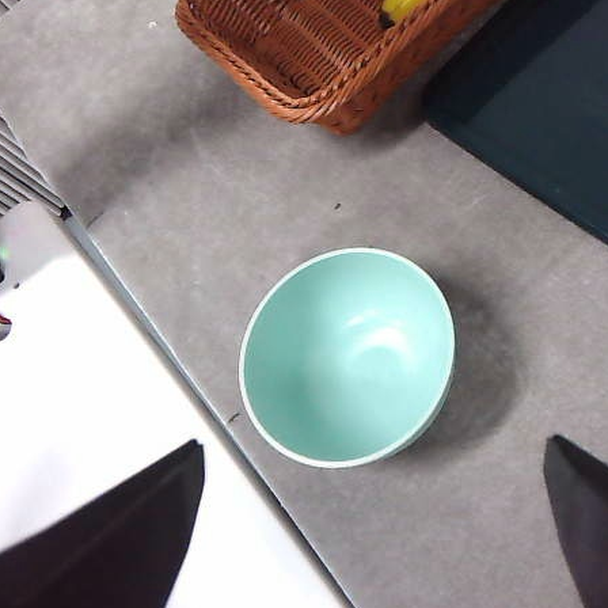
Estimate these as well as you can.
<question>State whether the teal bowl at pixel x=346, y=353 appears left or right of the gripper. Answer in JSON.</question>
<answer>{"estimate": "left"}</answer>
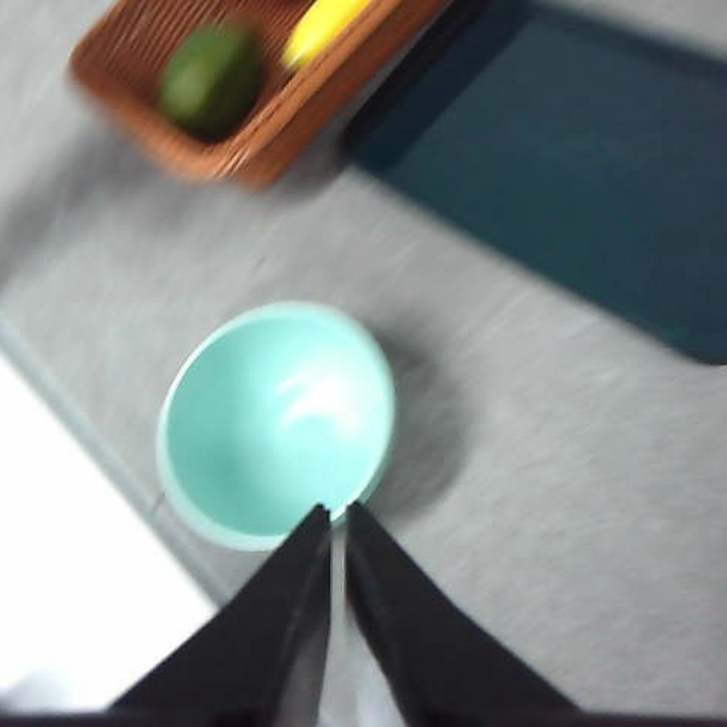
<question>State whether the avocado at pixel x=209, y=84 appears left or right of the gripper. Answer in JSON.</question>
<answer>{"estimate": "left"}</answer>
